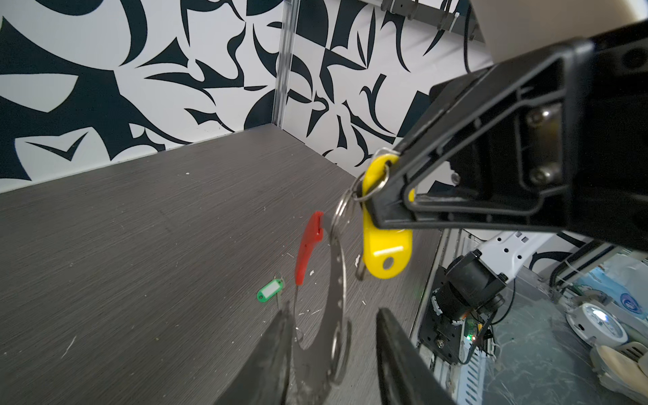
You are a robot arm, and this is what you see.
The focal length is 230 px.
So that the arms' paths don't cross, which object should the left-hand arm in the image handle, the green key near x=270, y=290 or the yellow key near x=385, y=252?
the green key
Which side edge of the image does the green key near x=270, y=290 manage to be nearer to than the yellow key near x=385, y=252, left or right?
left
